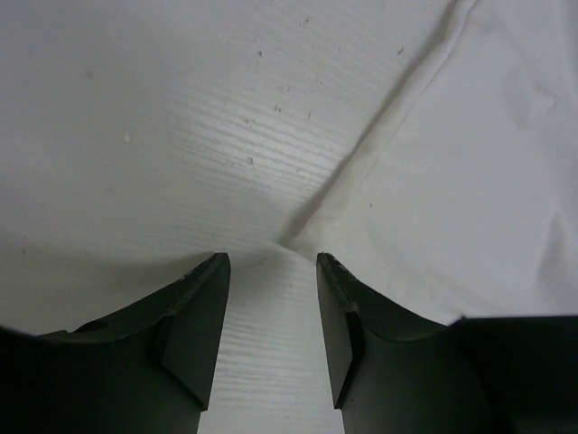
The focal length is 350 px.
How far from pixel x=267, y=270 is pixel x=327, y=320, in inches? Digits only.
1.9

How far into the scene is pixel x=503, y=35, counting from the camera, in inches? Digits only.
8.3

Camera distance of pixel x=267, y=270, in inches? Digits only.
6.4

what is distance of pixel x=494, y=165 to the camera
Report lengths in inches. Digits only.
8.7

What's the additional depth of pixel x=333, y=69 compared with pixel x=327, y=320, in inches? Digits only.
1.7

